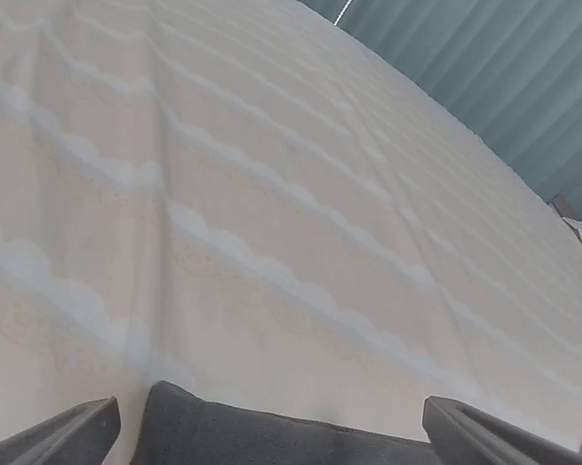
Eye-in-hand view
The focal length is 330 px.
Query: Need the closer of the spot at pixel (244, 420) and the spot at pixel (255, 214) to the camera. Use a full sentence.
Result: Between the spot at pixel (244, 420) and the spot at pixel (255, 214), the lens is nearest to the spot at pixel (244, 420).
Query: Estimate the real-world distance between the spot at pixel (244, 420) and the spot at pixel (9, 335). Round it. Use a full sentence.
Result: distance from the spot at pixel (244, 420) to the spot at pixel (9, 335) is roughly 4 inches
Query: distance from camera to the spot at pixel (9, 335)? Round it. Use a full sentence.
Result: The spot at pixel (9, 335) appears at a camera distance of 4 inches.
